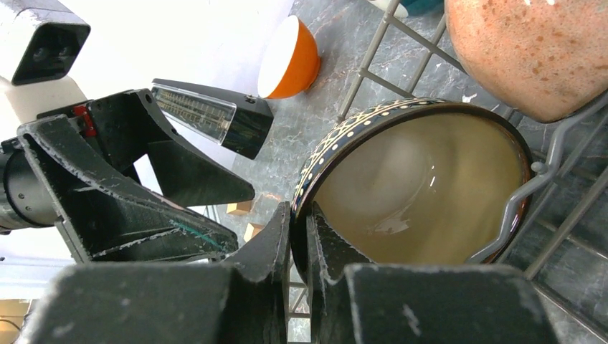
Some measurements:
Estimate the distance between the camera and the spot at [417, 235]. Use a full sentence. Answer: The spot at [417, 235] has a depth from the camera of 17.5 cm.
Is the spot at [44, 208] more remote from the camera than the spot at [522, 214]? Write 1 for yes and 0 for no. Answer: 1
How far does the camera sit from the spot at [389, 165]? Use a full sentence. Answer: The spot at [389, 165] sits 16.5 cm from the camera.
Identify whichever of the spot at [514, 260] and the spot at [282, 134] lies farther from the camera. Use a full sentence. Answer: Of the spot at [514, 260] and the spot at [282, 134], the more distant from the viewpoint is the spot at [282, 134].
Now find how far the spot at [44, 208] is from the spot at [459, 180]. Use a full sentence. Answer: The spot at [459, 180] and the spot at [44, 208] are 24.7 cm apart.
